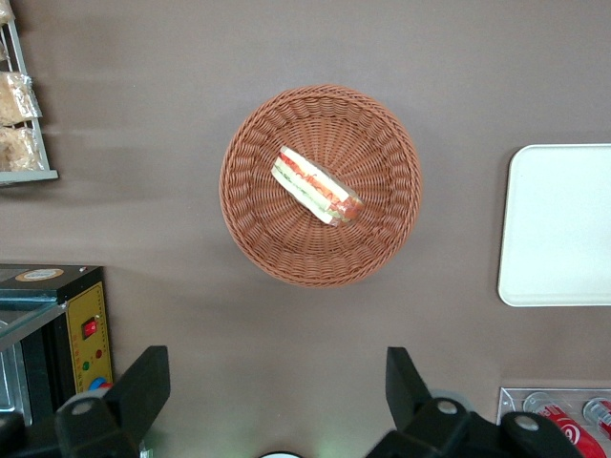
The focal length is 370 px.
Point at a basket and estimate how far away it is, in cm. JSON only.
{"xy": [258, 239], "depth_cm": 57.8}
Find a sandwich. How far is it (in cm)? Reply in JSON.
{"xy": [315, 185], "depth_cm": 49.0}
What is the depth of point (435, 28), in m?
0.541
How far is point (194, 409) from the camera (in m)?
0.678
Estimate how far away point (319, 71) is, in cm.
55.5
